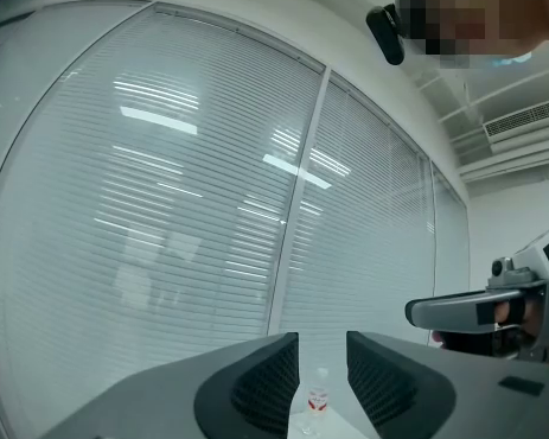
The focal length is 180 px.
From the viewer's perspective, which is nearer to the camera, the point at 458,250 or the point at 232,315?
the point at 232,315

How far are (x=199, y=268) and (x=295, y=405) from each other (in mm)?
586

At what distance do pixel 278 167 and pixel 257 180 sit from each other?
0.09 metres

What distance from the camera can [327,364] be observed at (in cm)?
51.9

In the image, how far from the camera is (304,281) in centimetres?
57.5

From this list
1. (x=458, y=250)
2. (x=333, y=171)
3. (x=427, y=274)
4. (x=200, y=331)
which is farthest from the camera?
(x=458, y=250)

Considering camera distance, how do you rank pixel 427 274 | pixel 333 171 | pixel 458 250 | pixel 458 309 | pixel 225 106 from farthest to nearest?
pixel 458 250
pixel 427 274
pixel 333 171
pixel 225 106
pixel 458 309

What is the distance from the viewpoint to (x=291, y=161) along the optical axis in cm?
66.5

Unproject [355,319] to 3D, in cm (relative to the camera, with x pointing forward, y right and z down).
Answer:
(59.6, 31.3, 40.4)

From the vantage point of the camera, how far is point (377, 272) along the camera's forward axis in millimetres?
685

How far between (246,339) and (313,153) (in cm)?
71.9

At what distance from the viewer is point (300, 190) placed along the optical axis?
0.61m

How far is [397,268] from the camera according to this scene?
0.73 metres

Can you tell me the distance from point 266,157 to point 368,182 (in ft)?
1.66

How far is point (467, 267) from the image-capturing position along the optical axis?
113.8 centimetres

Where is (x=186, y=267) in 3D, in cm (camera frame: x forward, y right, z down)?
(47.7, -24.5, 12.4)

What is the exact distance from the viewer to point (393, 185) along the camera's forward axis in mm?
866

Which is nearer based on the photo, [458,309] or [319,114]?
[458,309]

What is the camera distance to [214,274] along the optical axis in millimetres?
498

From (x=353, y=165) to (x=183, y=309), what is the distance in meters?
0.87

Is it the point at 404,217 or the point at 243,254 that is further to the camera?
the point at 404,217

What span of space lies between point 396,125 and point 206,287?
144.3cm

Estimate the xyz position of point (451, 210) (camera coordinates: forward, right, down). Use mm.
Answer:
(1153, 1587, -148)
